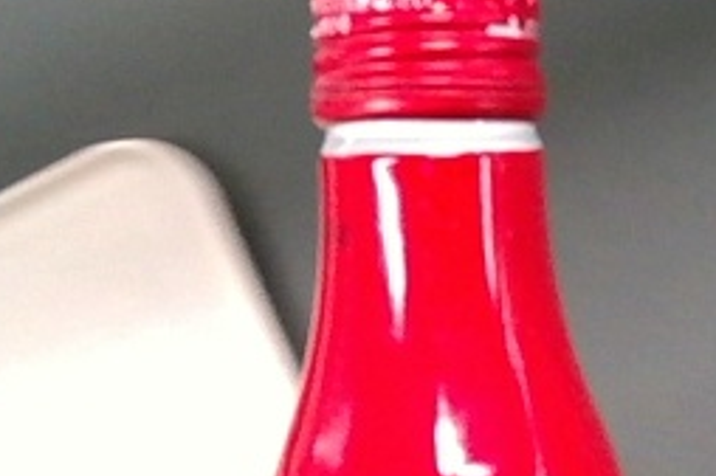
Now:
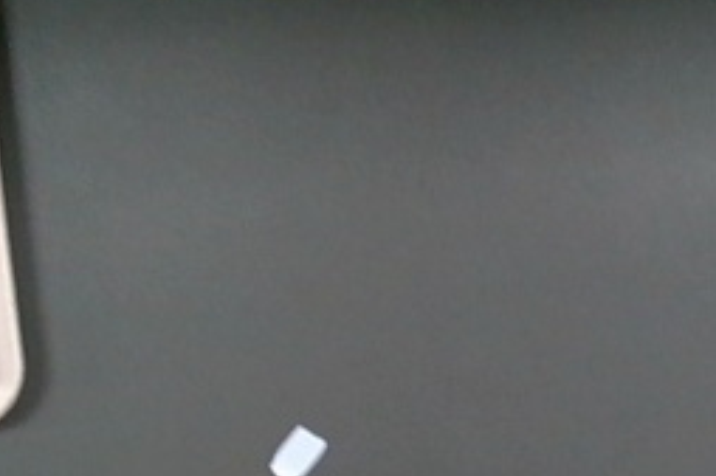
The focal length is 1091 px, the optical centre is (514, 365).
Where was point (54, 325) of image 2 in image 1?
out of view
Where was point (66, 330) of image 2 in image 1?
out of view
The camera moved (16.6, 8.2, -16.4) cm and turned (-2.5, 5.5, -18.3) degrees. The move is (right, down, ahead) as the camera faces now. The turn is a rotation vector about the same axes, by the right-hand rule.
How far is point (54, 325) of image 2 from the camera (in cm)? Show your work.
Match in image 1: out of view, so can't triangulate
Depth ≈ 57.7 cm
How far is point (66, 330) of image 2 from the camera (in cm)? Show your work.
Match in image 1: out of view, so can't triangulate
Depth ≈ 57.7 cm
